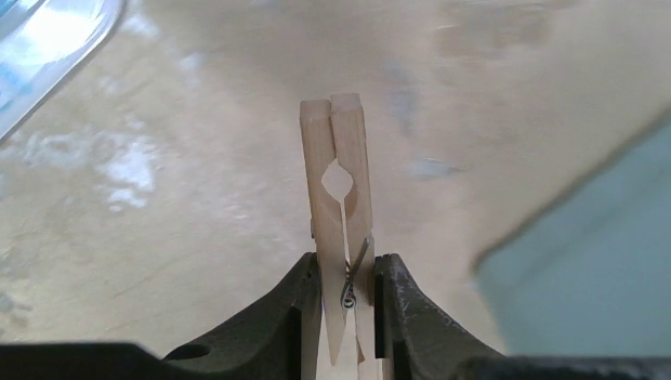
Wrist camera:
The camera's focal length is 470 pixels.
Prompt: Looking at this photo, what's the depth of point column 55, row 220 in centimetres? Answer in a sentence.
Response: Point column 55, row 220 has a depth from the camera of 20.8 cm.

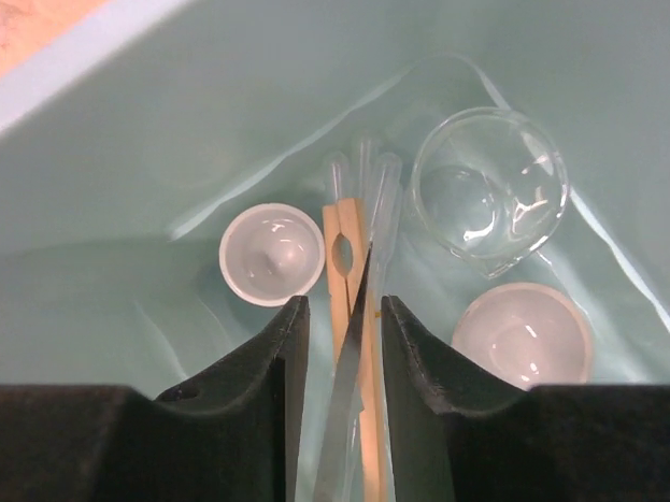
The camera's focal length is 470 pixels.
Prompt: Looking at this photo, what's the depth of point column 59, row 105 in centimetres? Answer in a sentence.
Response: Point column 59, row 105 has a depth from the camera of 10.6 cm.

